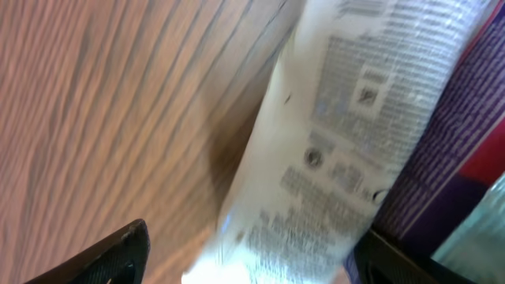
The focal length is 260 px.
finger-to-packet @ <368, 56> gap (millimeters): 74
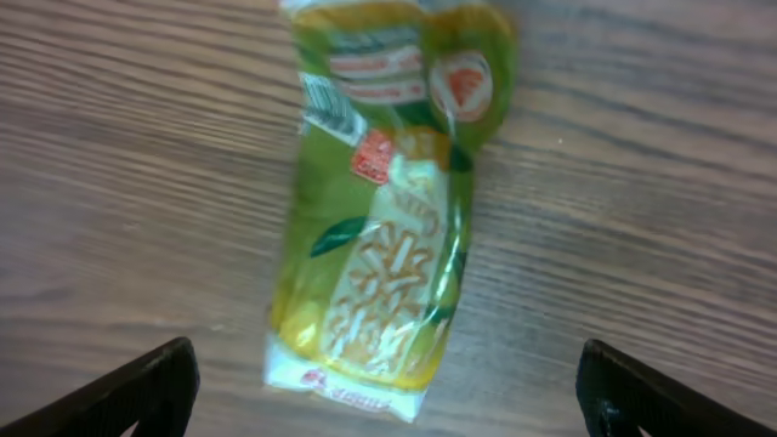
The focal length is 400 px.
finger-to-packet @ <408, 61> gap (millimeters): 79
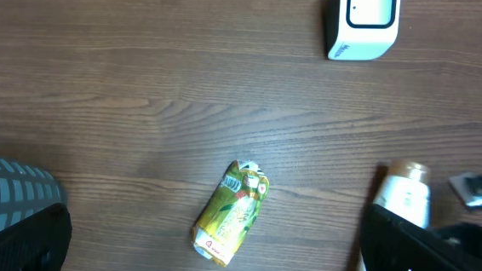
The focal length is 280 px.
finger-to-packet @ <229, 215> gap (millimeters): 283
